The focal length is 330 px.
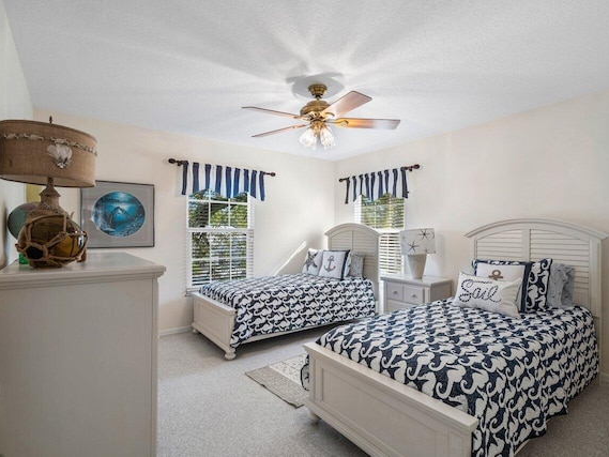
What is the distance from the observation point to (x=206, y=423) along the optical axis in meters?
2.24

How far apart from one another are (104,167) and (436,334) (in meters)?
3.67

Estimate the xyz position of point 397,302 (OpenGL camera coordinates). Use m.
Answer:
(1.11, -0.88, -3.98)

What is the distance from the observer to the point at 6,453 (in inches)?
40.8

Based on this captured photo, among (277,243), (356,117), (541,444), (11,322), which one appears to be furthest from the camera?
(277,243)

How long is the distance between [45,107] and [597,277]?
527cm

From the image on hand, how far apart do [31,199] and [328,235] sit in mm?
3754

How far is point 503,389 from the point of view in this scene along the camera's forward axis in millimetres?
1620

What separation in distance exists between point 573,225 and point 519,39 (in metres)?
1.71

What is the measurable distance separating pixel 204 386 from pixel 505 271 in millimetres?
2738

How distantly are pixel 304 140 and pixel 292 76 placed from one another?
50 cm

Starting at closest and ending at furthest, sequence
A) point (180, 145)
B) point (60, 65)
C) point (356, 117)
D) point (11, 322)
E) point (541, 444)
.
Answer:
point (11, 322) < point (541, 444) < point (60, 65) < point (356, 117) < point (180, 145)

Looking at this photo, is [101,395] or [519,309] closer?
[101,395]

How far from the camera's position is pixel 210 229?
4.41 m

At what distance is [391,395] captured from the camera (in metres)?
1.70

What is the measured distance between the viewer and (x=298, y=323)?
372 centimetres

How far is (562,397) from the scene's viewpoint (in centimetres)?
215

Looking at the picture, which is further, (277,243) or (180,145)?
(277,243)

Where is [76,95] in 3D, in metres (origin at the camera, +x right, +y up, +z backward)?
(-2.05, 1.19, -3.00)

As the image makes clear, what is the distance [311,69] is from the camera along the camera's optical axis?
2.45 meters

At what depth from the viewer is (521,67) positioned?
2.42 metres

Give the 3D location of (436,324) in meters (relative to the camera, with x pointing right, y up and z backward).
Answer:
(0.91, -0.67, -2.30)

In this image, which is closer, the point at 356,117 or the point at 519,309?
the point at 519,309
